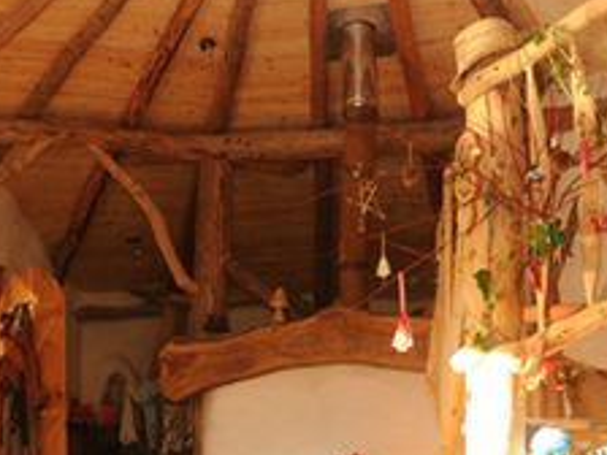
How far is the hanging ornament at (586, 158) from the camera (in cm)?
323.6
